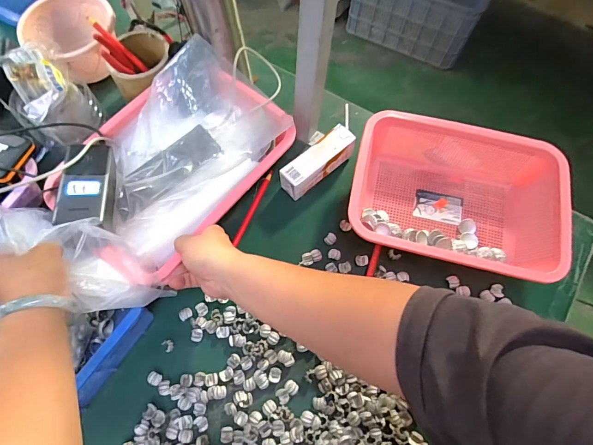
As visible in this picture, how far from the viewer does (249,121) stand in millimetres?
499

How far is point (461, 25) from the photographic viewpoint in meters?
1.264

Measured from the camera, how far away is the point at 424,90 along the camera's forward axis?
1427 mm

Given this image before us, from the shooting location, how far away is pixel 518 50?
1.527 meters

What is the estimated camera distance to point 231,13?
0.479m

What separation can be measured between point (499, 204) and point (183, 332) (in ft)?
1.543

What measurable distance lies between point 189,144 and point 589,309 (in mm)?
1450

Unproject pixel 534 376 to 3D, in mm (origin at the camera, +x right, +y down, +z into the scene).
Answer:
(130, 85, 204)

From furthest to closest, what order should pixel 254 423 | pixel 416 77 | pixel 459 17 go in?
1. pixel 416 77
2. pixel 459 17
3. pixel 254 423

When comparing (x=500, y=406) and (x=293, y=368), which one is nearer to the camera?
(x=500, y=406)

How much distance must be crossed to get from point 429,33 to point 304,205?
1.146 meters

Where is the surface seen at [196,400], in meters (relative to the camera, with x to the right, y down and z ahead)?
(-0.122, 0.216, 0.426)

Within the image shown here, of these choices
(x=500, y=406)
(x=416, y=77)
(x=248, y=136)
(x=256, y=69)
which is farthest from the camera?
(x=416, y=77)

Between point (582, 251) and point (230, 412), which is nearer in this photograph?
point (230, 412)

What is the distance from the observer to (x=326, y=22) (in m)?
0.380

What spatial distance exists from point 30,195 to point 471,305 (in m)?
0.540

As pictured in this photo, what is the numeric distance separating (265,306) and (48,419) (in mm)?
178

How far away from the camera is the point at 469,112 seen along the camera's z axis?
1.344 meters

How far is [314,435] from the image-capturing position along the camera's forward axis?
417mm

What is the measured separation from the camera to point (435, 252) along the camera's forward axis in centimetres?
43.4

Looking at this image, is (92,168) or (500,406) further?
(92,168)

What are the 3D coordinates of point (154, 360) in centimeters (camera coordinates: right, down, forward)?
(-18.3, 17.8, 45.2)

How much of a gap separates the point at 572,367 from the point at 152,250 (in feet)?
1.341
